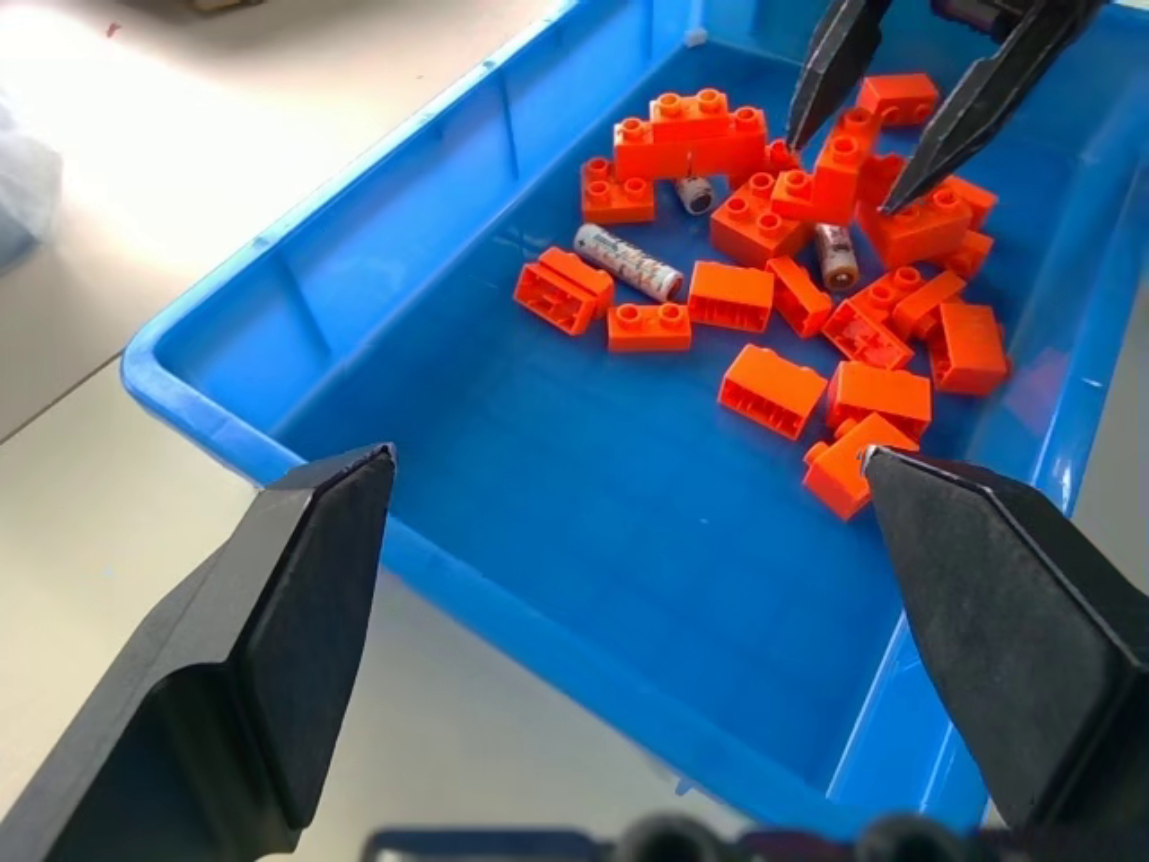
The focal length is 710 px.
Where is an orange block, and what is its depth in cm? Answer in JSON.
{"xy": [772, 390], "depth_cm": 22.7}
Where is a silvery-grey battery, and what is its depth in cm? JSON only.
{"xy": [596, 243], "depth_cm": 26.9}
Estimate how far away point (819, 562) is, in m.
0.209
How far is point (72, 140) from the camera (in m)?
0.350
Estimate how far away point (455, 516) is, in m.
0.221
